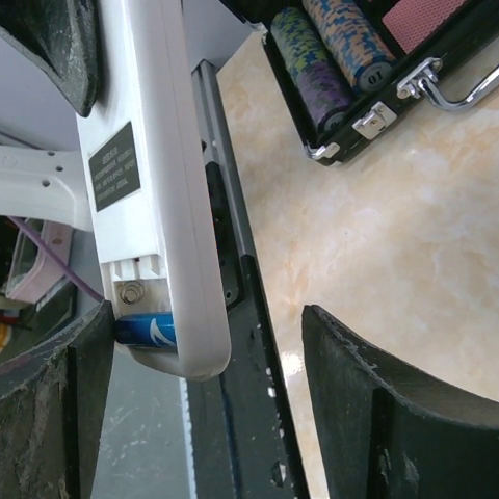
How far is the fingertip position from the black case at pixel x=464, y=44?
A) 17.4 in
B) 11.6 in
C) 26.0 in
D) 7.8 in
B) 11.6 in

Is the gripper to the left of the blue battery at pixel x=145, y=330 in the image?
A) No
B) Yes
A) No

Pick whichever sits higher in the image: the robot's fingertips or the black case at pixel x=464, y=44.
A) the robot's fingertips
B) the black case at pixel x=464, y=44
B) the black case at pixel x=464, y=44

